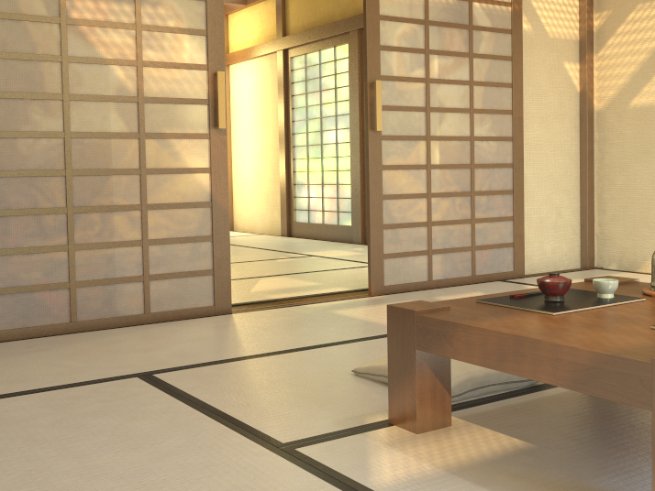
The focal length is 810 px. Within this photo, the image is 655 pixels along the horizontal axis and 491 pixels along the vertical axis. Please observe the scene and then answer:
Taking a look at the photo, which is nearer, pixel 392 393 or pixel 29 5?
pixel 392 393

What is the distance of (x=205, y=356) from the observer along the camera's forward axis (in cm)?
333

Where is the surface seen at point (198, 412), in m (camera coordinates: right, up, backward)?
(-0.40, -0.52, -2.55)

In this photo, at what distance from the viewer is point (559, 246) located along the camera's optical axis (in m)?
5.98

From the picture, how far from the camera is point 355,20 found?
827 centimetres

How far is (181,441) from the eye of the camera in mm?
2280

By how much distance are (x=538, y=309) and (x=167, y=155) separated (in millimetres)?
2431

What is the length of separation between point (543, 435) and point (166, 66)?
273 centimetres

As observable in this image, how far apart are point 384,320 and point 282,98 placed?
6.01 metres

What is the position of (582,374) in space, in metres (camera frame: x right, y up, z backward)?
(0.56, -0.28, -1.80)

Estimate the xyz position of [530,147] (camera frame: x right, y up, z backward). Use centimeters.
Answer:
(144, 69, -576)

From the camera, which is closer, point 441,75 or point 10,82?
point 10,82

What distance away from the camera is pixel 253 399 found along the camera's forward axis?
2680 mm

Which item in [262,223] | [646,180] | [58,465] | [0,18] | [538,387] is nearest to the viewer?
[58,465]

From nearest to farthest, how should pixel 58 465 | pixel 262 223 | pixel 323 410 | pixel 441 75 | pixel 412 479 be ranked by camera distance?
pixel 412 479 → pixel 58 465 → pixel 323 410 → pixel 441 75 → pixel 262 223

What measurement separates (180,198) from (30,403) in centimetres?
171

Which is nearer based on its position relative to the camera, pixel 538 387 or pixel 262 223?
pixel 538 387

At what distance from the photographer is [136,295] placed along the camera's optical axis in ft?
13.5

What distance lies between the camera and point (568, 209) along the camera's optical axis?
237 inches

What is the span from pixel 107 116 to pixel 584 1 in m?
3.73

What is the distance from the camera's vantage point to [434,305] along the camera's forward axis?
235 centimetres

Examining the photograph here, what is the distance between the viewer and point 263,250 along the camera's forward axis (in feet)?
26.1

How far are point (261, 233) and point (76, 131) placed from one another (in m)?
6.50
